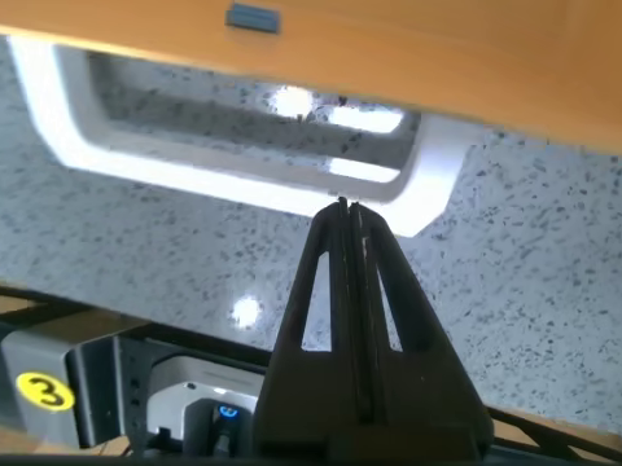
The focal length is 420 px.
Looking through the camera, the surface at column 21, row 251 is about 0.238 m away.
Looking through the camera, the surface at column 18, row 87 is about 0.179 m away.
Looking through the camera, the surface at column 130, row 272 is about 0.233 m away.
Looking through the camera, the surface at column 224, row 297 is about 0.232 m away.
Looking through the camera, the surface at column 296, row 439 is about 0.065 m away.
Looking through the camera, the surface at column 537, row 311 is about 0.203 m away.
